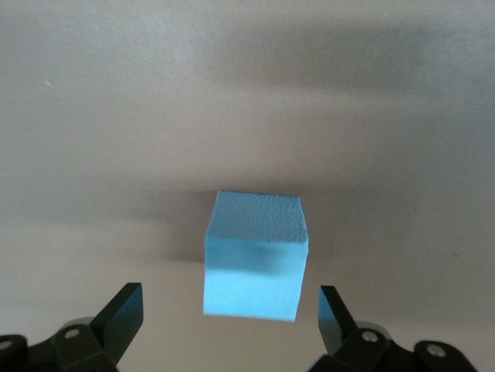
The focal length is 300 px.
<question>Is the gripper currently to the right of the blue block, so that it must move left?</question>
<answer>no</answer>
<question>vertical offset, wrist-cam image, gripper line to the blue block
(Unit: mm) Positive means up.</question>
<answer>37</answer>
